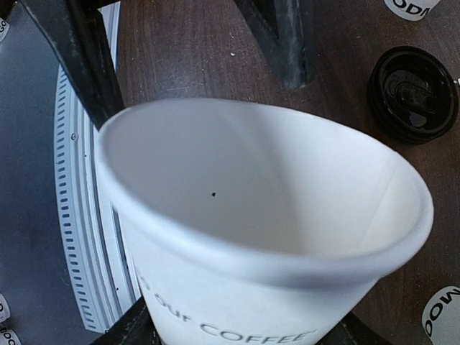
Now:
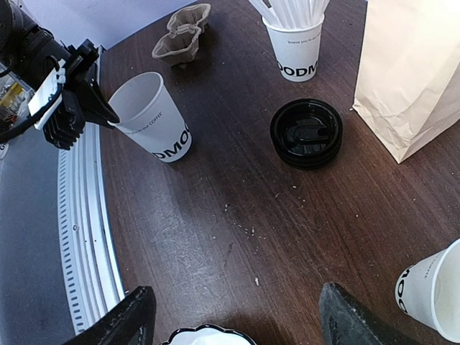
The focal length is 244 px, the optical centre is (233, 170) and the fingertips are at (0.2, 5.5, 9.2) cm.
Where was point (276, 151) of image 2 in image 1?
[367, 99]
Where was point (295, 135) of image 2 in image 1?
[396, 90]
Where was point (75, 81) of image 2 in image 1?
out of view
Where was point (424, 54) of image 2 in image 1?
out of view
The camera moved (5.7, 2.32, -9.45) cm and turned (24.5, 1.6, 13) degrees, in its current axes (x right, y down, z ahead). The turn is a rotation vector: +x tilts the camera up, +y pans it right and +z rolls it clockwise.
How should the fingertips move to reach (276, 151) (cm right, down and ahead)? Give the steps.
In image 1: (367, 99)
Lens distortion: too large to triangulate
Depth ≈ 30.4 cm
Right of the camera = (x − centre x) × depth / focal length = (276 − 233) × 30.4 / 244 = 5.4 cm
Down from the camera = (y − centre y) × depth / focal length = (151 − 170) × 30.4 / 244 = -2.4 cm
From the fingertips = (right, down, depth) − fingertips = (5.4, -2.4, 30.4) − (0.2, 5.5, 9.2) = (5.2, -7.9, 21.2) cm
Between the fingers? no
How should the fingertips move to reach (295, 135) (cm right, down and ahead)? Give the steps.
In image 1: (396, 90)
Lens distortion: too large to triangulate
Depth ≈ 30.0 cm
Right of the camera ≈ 7.8 cm
Down from the camera ≈ -4.4 cm
From the fingertips = (right, down, depth) − fingertips = (7.8, -4.4, 30.0) − (0.2, 5.5, 9.2) = (7.6, -9.9, 20.8) cm
Between the fingers? no
